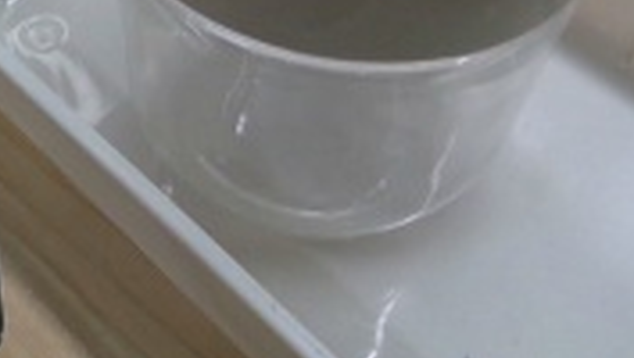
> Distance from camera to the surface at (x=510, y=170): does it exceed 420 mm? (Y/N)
N
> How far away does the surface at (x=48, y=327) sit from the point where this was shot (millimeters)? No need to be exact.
154 mm
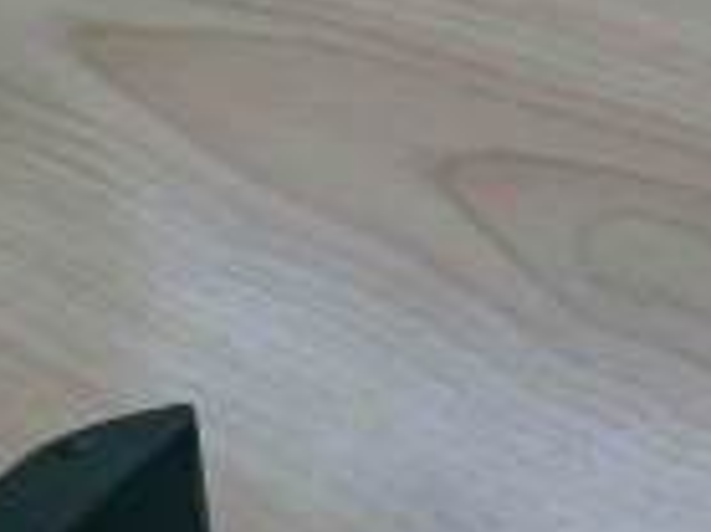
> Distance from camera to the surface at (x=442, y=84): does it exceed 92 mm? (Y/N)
Y
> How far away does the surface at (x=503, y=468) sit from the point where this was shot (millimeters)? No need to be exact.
117 mm
